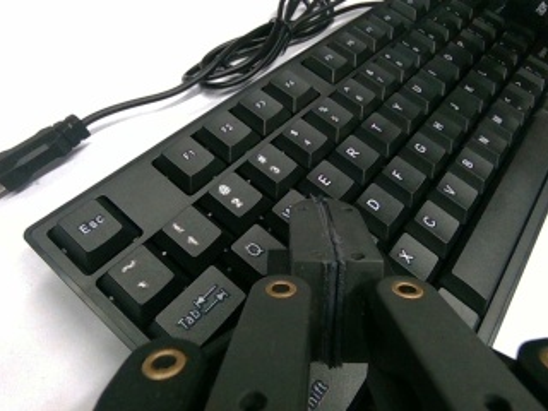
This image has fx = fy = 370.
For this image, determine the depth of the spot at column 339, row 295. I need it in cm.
Somewhere near 7.5 cm.
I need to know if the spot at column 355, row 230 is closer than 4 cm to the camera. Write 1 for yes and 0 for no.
0
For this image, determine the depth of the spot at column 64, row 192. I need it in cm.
Roughly 13.9 cm from the viewpoint.
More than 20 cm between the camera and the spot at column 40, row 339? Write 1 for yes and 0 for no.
0
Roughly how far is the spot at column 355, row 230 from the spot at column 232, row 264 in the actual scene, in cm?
4.3 cm
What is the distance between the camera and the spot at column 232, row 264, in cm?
Maybe 11.3 cm.
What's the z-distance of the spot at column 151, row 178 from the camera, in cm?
I'd say 12.5 cm.
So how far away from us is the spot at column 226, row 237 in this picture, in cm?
That's 11.6 cm.
